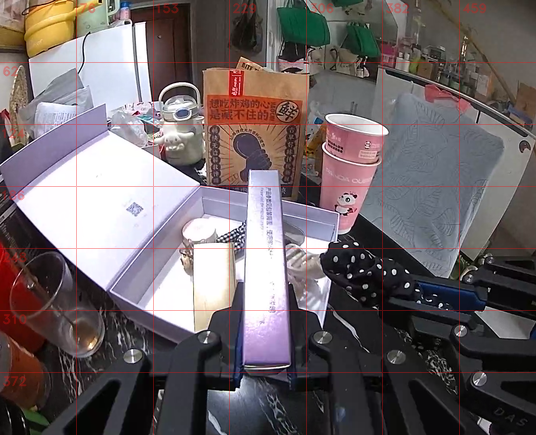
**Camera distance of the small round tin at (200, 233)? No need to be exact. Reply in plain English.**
The distance between the camera and the small round tin at (200, 233) comes out to 14 in.

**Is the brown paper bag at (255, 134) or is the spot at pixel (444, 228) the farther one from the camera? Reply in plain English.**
In terms of distance to the camera, between the brown paper bag at (255, 134) and the spot at pixel (444, 228) the larger belongs to the spot at pixel (444, 228).

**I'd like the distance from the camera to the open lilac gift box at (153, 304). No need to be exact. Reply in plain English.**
The z-distance from the camera to the open lilac gift box at (153, 304) is 11 in.

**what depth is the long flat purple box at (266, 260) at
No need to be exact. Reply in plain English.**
The depth of the long flat purple box at (266, 260) is 3 in.

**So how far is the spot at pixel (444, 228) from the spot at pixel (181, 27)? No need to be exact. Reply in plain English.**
Measured point to point, the spot at pixel (444, 228) and the spot at pixel (181, 27) are 161 in apart.

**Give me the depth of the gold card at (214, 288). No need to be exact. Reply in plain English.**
Along the camera's viewing axis, the gold card at (214, 288) is 9 in out.

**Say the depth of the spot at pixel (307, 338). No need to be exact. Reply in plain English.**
From where the picture was taken, the spot at pixel (307, 338) is about 3 in away.

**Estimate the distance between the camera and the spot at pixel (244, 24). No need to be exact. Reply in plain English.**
The spot at pixel (244, 24) has a depth from the camera of 67 in.

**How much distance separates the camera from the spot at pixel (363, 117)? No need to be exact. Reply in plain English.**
The spot at pixel (363, 117) is at a depth of 79 in.

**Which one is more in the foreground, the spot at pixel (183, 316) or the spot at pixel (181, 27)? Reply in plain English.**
In this photo, of the spot at pixel (183, 316) and the spot at pixel (181, 27), the one closer to the camera is the spot at pixel (183, 316).

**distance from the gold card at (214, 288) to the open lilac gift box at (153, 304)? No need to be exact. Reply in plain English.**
The segment joining the gold card at (214, 288) and the open lilac gift box at (153, 304) has a length of 4 in.

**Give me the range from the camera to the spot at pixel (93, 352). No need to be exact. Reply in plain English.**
From the look of it, the spot at pixel (93, 352) is 8 in from the camera.

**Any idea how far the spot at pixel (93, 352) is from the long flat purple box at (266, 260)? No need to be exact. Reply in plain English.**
The vector from the spot at pixel (93, 352) to the long flat purple box at (266, 260) has a length of 11 in.

